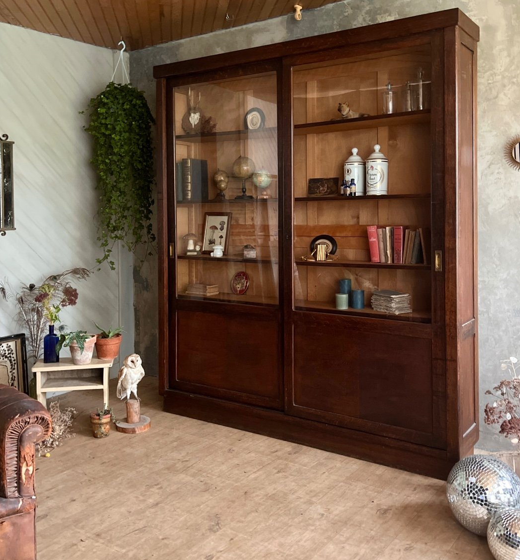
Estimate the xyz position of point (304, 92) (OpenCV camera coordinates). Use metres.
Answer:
(0.28, -1.19, 3.80)

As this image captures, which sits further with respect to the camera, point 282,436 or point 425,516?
point 282,436

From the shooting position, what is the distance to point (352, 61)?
360cm

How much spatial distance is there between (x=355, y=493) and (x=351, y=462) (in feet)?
1.33

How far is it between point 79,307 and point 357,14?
3.14 metres

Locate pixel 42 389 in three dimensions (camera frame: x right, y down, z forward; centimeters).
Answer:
(-145, 73, 400)

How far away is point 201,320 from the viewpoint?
14.2ft

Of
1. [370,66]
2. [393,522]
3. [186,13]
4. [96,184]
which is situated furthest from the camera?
[96,184]

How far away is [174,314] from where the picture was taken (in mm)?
4453

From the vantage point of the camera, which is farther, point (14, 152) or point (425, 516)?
point (14, 152)

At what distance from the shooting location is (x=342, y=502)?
10.0 ft

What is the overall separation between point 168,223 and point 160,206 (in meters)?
0.14

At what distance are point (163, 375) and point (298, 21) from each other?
274cm

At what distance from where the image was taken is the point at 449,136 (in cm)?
321

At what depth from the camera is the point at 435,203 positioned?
130 inches

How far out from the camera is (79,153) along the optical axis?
16.3ft

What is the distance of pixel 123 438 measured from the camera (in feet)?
13.0

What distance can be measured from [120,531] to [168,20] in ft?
11.6

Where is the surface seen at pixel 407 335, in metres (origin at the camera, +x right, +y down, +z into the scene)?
(0.84, 0.32, 3.43)

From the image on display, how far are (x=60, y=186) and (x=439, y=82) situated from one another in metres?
3.04

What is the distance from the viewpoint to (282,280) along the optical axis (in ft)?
12.8

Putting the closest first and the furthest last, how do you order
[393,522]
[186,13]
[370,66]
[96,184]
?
[393,522] → [370,66] → [186,13] → [96,184]
